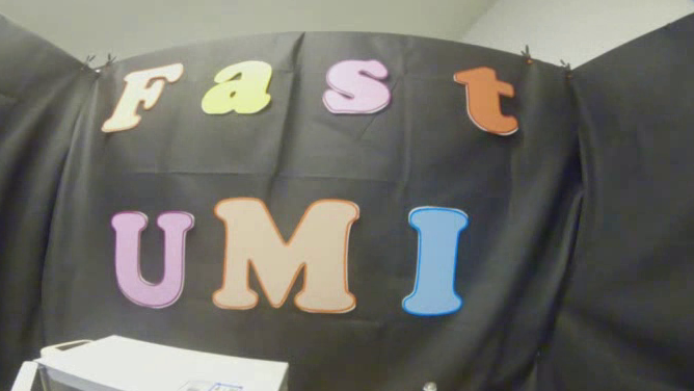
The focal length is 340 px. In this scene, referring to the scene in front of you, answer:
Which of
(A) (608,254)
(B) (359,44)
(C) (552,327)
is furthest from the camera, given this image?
(B) (359,44)

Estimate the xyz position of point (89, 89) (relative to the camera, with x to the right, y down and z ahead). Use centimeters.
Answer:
(-100.1, -56.5, 99.5)

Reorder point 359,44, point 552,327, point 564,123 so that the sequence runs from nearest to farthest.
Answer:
point 552,327, point 564,123, point 359,44

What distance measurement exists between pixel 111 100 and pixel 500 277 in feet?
4.640

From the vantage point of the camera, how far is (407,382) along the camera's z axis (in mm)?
713

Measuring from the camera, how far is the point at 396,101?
3.042 ft

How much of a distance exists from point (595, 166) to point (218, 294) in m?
1.108

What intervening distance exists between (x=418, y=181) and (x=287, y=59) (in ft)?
1.967

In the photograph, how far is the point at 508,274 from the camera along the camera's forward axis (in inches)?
29.78

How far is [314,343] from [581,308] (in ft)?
2.296

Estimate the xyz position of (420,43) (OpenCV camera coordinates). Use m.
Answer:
(0.247, -0.593, 0.999)

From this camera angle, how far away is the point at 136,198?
0.854 m

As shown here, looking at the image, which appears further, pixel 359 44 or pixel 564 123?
pixel 359 44

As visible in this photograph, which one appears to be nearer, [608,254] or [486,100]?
[608,254]

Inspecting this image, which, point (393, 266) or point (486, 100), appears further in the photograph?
point (486, 100)

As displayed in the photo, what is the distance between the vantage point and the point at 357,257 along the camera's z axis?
803 millimetres

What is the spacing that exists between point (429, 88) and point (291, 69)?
417mm

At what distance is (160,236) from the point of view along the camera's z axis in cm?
82.3

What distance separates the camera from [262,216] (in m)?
0.837

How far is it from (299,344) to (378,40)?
3.511ft

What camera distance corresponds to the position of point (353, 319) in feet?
2.501

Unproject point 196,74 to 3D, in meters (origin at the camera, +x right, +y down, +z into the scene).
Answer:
(-0.480, -0.488, 0.976)

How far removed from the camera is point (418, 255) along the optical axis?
799 mm
